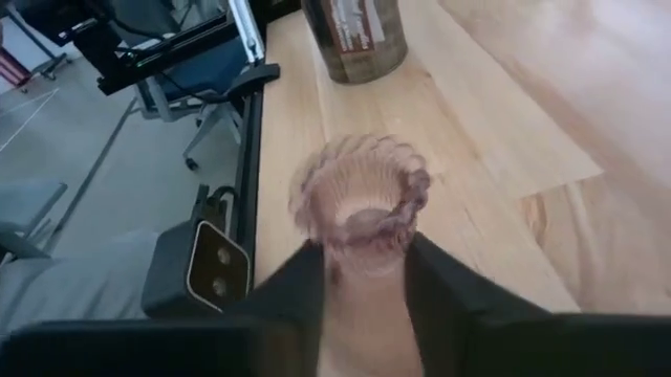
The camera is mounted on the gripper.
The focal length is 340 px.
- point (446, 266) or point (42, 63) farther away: Point (42, 63).
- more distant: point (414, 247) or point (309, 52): Point (309, 52).
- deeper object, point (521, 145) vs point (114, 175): Point (114, 175).
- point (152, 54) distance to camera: 0.52 m.
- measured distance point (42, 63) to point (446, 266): 6.52 m.
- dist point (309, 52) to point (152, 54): 0.30 m.
